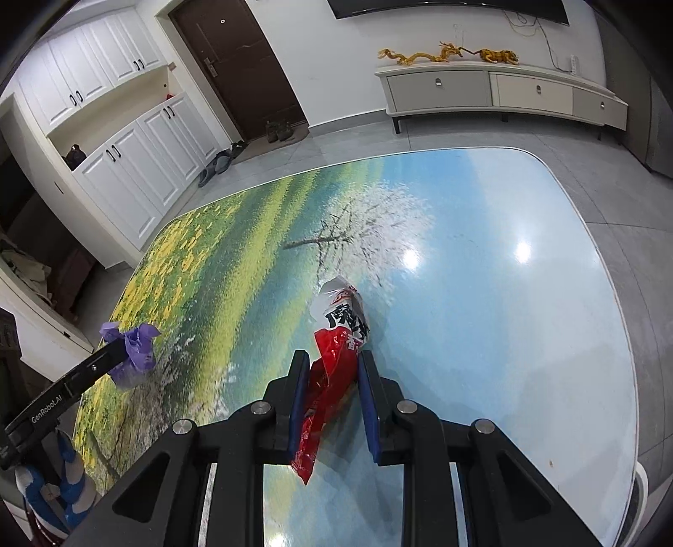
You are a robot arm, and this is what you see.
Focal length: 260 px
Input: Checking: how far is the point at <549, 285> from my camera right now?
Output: Looks like 0.12 m.
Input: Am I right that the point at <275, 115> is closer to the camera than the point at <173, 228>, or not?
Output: Nope
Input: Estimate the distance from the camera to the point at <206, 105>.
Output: Maybe 1.81 m.
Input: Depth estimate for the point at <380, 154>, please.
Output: About 1.21 m.
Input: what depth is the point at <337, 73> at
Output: 1.24 m.
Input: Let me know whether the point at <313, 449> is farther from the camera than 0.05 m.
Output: Yep
